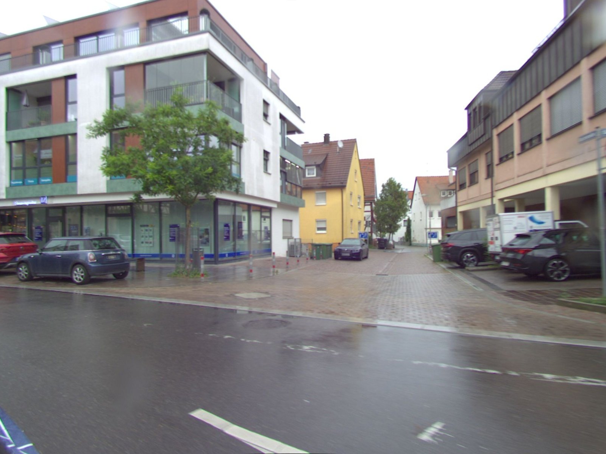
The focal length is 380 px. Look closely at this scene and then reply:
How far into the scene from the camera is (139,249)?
1933 cm

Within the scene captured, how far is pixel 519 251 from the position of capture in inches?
433

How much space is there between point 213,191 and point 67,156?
10133 millimetres

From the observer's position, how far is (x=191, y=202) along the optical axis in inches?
533

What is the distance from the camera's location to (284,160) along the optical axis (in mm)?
25450

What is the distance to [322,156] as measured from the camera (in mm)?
40555

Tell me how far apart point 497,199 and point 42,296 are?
23.2 meters

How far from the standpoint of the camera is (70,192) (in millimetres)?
18337

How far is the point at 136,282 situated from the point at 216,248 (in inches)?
227

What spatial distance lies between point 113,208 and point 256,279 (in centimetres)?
1113

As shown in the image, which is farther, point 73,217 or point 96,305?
point 73,217

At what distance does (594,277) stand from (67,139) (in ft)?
73.5

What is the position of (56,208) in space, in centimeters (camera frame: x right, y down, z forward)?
(-1360, -98, 2052)

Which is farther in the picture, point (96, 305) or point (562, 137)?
point (96, 305)

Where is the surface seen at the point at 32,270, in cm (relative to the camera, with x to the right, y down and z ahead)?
(-855, 134, 1171)

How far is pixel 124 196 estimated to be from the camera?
17626mm

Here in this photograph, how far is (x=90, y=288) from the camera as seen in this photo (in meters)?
10.7

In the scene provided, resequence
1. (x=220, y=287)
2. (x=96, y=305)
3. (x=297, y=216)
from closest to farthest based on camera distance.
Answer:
(x=220, y=287), (x=96, y=305), (x=297, y=216)

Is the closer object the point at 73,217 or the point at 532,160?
the point at 532,160

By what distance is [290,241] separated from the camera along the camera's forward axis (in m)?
27.3

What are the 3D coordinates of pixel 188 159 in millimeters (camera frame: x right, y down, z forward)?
(-3618, -2076, 11847)

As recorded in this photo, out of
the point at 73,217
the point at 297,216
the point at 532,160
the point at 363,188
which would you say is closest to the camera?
the point at 532,160

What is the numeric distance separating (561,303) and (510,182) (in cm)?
1265
